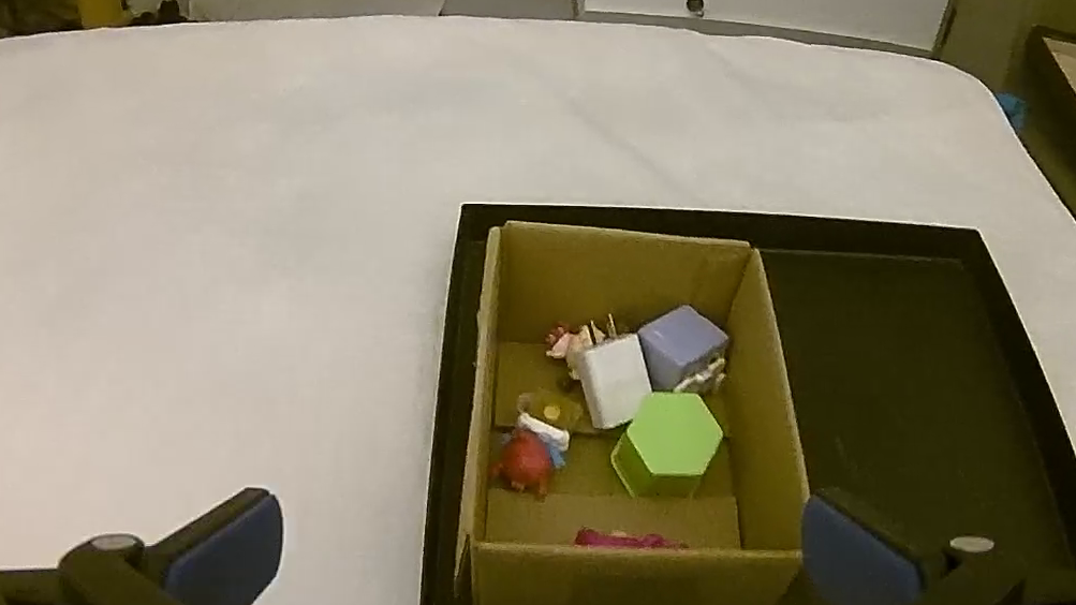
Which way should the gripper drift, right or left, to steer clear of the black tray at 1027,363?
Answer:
left
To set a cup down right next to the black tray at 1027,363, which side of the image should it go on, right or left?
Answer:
right
